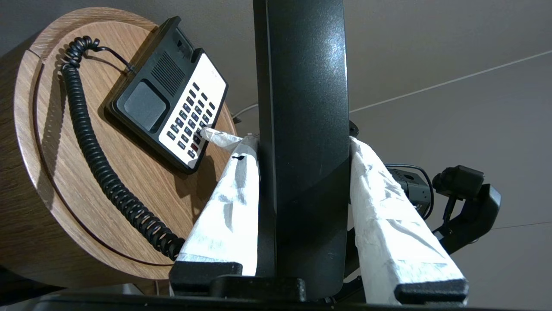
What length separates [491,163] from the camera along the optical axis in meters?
0.903

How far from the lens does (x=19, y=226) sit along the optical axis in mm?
300

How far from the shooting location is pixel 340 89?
101 millimetres

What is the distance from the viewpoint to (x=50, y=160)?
11.51 inches

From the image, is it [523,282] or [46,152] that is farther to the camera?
[523,282]

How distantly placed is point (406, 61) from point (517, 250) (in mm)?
649

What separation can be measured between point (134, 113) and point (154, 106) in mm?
33

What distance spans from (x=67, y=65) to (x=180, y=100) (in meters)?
0.142

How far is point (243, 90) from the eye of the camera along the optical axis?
86.9cm

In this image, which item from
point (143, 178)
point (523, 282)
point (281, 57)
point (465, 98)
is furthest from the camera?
point (465, 98)

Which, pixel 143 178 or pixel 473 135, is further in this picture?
pixel 473 135

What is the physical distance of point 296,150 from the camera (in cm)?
9.9

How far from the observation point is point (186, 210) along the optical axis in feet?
1.529

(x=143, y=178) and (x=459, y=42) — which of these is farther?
(x=459, y=42)

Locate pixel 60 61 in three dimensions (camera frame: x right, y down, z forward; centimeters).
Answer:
(-25.7, -11.6, 32.7)

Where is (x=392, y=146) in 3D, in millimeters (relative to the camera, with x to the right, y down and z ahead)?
(426, -51, 1043)

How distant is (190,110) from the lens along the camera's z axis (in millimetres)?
441

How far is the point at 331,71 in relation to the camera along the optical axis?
0.100 meters

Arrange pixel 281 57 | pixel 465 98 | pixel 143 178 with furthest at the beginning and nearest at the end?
pixel 465 98, pixel 143 178, pixel 281 57

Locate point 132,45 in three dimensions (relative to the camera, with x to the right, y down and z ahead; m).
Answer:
(-0.226, -0.177, 0.432)

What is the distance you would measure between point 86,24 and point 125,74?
0.243 ft

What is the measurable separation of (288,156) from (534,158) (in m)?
1.099

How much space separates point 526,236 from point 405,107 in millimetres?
548
